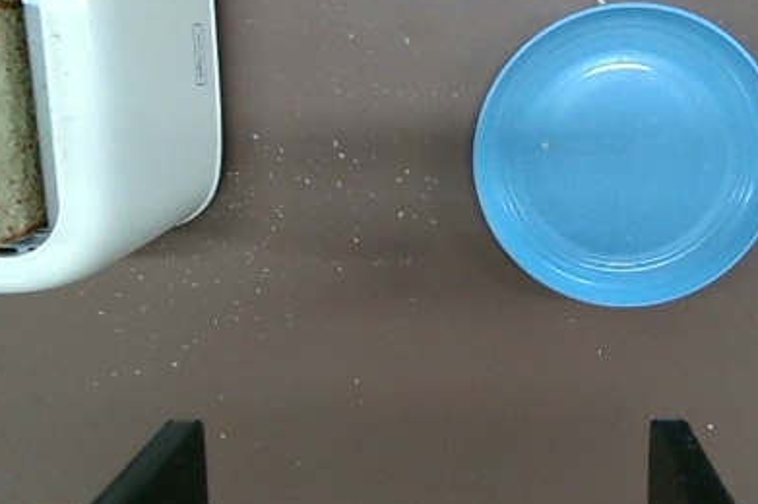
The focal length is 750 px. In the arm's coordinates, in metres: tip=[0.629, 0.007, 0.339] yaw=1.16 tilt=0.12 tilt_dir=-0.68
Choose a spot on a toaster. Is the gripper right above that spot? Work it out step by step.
Toaster: at (123, 64)
Where the gripper would land: (477, 147)
Gap right in the image ≈ -0.166 m
Gap up in the image ≈ 0.066 m
Image right, in the arm's axes = (cos(yaw), sin(yaw)) = (cos(1.16), sin(1.16)) = (0.399, 0.917)
Image up, in the arm's axes = (-sin(yaw), cos(yaw)) = (-0.917, 0.399)
Move = gap right * image right + gap up * image up = -0.166 * (0.399, 0.917) + 0.066 * (-0.917, 0.399) = (-0.127, -0.126) m
Target = tip + move = (0.629, 0.007) + (-0.127, -0.126) = (0.502, -0.119) m
Distance to move = sqrt((-0.127)^2 + (-0.126)^2) = 0.179 m
Lined up (within 0.02 m)? 0.179 >= 0.02, so no
